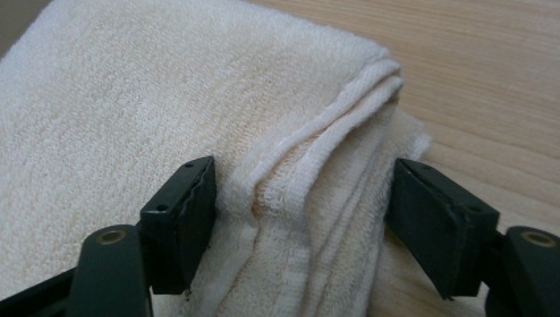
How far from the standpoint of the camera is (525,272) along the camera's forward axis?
49 millimetres

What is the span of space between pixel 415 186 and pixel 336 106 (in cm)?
3.0

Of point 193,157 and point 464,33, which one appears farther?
point 464,33

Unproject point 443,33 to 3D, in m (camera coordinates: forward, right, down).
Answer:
(0.135, 0.078, -0.060)

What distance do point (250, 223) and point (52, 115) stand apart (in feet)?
0.231

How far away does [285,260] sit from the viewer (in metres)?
0.071

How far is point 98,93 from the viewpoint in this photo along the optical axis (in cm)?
8.9

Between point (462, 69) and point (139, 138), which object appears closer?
point (139, 138)

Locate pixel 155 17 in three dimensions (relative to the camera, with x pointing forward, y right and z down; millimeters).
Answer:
(94, -41, -47)

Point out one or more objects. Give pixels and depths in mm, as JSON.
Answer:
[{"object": "towel", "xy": [311, 178], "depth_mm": 70}]

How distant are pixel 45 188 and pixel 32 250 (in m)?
0.017

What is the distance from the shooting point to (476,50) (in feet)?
0.419

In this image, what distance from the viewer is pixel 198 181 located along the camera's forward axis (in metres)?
0.073

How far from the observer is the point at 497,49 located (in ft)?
0.412

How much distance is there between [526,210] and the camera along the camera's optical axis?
9.9cm

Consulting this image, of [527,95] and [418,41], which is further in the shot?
[418,41]

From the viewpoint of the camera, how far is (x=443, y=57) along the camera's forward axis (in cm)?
13.0

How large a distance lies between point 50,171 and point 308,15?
0.140m
